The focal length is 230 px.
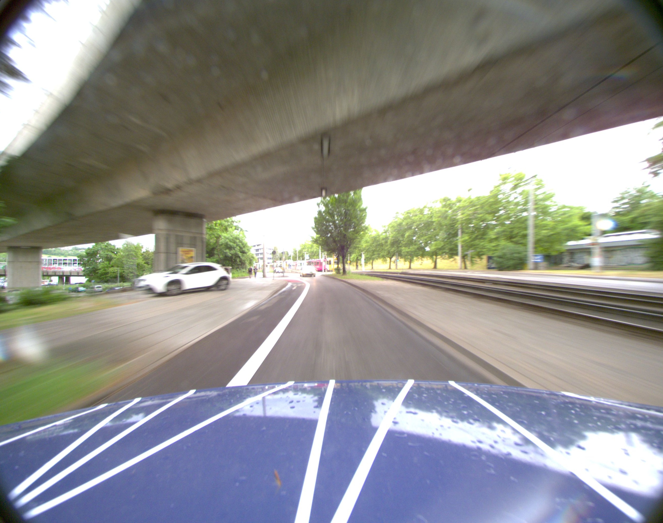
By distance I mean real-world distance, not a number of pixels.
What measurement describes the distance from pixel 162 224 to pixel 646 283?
33.6 meters

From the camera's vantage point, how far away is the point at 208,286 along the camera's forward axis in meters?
12.0

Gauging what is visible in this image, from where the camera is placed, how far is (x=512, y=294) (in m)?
10.9

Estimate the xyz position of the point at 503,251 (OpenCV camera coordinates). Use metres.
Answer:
(22.01, -1.57, 30.12)

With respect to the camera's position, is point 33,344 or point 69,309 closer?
point 33,344

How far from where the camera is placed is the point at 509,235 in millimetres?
31964

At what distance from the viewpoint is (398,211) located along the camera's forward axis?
64732mm

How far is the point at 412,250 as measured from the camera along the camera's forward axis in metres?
52.7

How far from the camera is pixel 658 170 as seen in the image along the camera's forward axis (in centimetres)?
1959

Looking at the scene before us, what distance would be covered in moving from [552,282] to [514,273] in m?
10.9

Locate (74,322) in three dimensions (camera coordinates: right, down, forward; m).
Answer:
(-7.24, 1.63, 6.53)

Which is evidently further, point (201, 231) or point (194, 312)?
point (201, 231)

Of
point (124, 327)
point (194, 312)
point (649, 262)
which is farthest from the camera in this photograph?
point (649, 262)

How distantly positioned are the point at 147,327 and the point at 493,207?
133 feet

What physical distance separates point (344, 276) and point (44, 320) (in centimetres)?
1918

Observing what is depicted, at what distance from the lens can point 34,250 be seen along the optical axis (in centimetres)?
5006

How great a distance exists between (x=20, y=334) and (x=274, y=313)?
229 inches

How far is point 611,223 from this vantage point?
38638 mm

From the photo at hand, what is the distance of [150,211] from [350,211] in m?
18.1

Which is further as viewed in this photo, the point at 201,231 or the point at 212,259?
the point at 212,259

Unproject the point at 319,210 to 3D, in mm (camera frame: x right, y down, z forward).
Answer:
(-1434, -5629, 24463)

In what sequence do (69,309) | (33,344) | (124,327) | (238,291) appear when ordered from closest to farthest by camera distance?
(33,344), (124,327), (69,309), (238,291)

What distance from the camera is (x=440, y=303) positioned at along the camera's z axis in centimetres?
847
